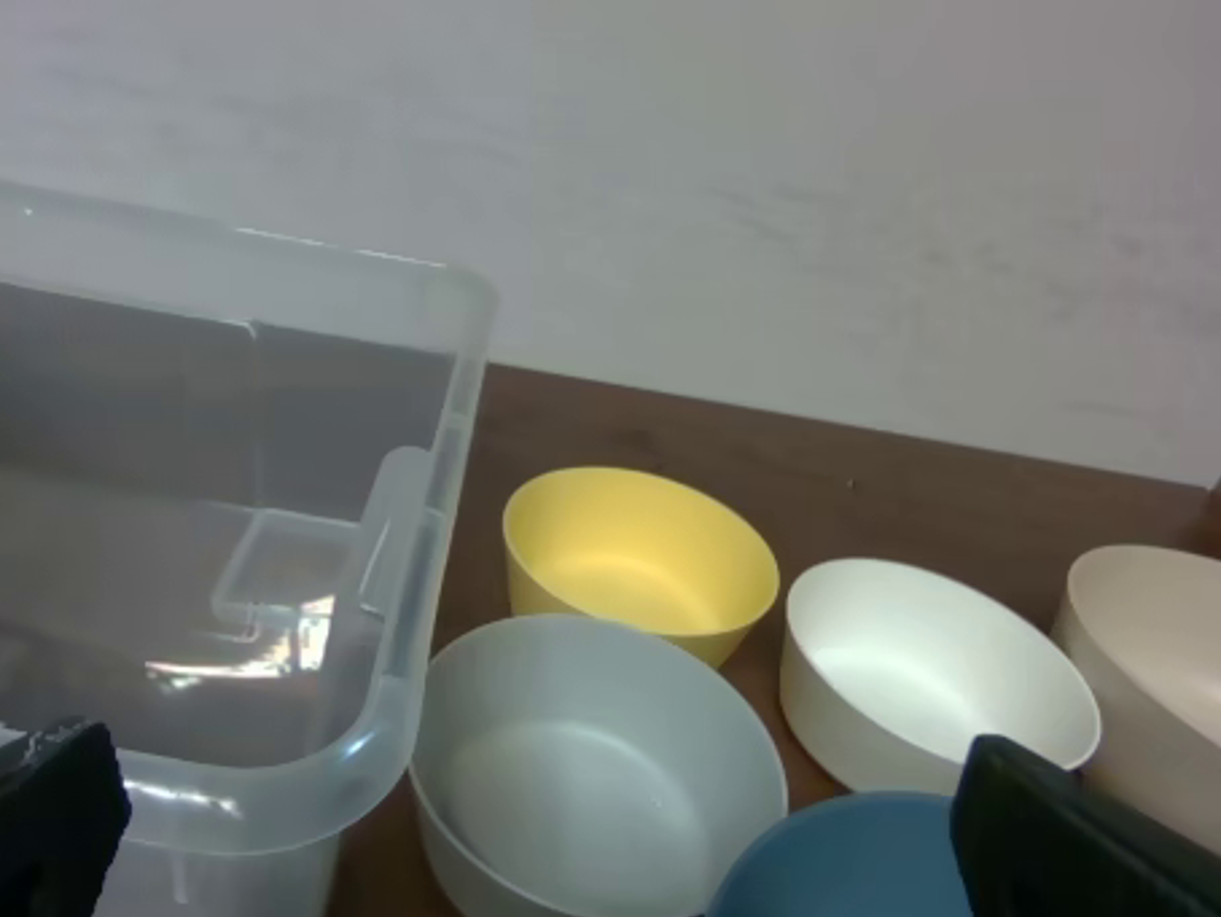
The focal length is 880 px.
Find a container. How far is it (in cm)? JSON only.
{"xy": [918, 670], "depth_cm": 38.5}
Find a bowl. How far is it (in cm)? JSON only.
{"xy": [601, 791], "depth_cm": 30.3}
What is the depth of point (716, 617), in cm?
39.0
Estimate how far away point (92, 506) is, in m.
0.382
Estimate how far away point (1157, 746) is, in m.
0.315
